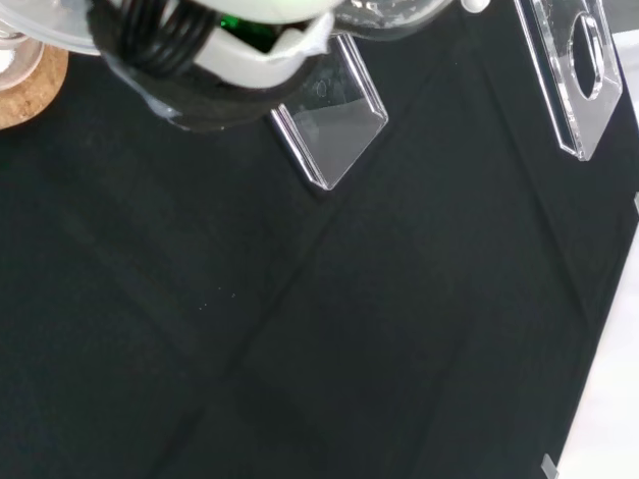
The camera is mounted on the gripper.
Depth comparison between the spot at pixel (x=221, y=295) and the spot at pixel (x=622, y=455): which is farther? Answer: the spot at pixel (x=622, y=455)
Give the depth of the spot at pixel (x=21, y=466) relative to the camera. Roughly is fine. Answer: about 300 mm
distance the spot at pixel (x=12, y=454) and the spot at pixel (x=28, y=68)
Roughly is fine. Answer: about 178 mm
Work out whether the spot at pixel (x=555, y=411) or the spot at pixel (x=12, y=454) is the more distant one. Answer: the spot at pixel (x=555, y=411)
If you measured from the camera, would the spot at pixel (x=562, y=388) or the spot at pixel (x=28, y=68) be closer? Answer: the spot at pixel (x=28, y=68)
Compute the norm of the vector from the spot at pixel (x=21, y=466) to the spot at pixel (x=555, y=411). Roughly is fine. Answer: about 619 mm
